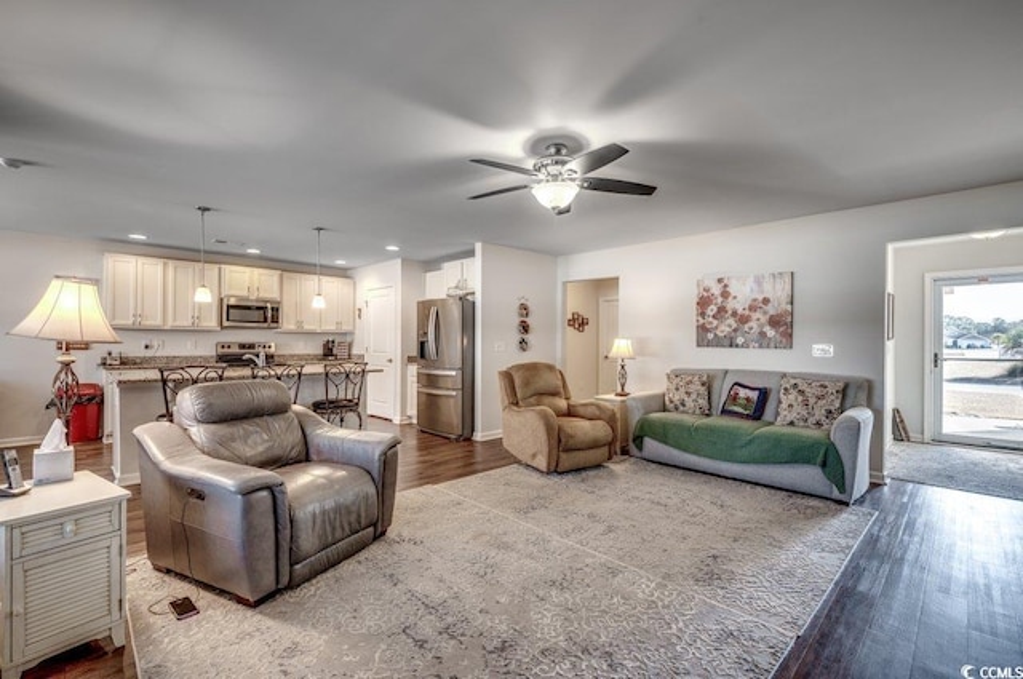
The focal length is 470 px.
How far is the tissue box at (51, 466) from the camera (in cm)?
218.0
